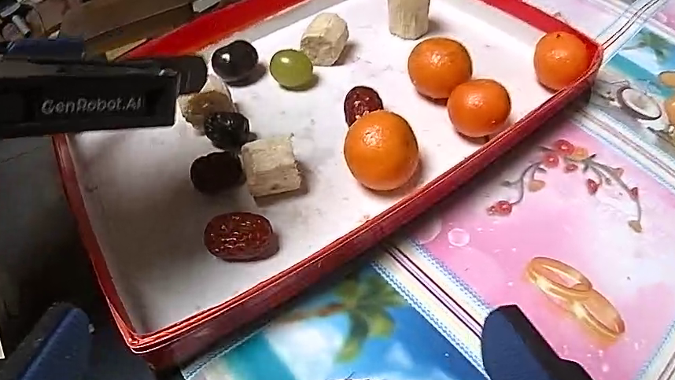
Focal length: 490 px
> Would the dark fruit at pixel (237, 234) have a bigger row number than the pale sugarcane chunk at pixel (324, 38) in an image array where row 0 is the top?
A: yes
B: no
A
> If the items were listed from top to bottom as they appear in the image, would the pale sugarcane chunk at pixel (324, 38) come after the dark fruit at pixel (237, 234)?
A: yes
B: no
B
